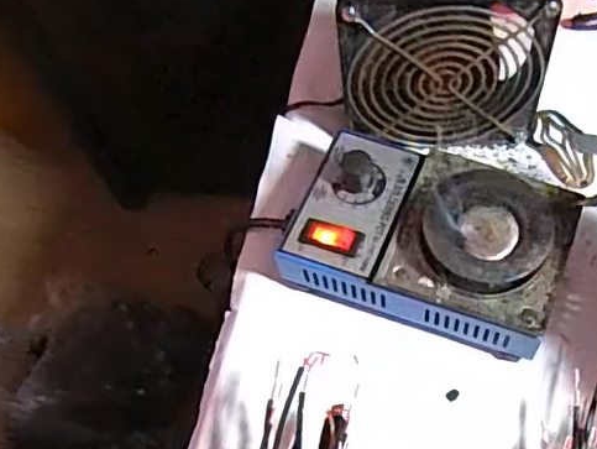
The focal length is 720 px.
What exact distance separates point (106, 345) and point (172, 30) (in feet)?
1.178

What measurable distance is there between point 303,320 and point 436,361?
0.261 feet

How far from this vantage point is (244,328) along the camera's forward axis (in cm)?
41.4

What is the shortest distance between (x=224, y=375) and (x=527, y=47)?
245 mm

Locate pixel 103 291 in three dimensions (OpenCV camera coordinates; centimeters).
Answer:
(-20.8, 7.8, 85.0)

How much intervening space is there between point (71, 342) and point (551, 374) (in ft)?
1.923

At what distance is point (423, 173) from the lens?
0.403 m

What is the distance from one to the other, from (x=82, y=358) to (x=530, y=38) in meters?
0.619

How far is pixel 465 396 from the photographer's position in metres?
0.376

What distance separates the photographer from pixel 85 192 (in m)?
1.149

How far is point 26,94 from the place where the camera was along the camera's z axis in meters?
1.124

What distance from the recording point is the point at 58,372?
2.666 ft

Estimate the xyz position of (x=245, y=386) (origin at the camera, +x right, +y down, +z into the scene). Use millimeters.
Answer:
(-26, 89, 396)

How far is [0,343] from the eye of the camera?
73.4 centimetres

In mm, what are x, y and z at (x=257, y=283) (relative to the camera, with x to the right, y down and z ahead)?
(-21, 36, 427)

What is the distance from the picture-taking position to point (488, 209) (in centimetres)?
37.2

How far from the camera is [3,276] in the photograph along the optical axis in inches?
44.11
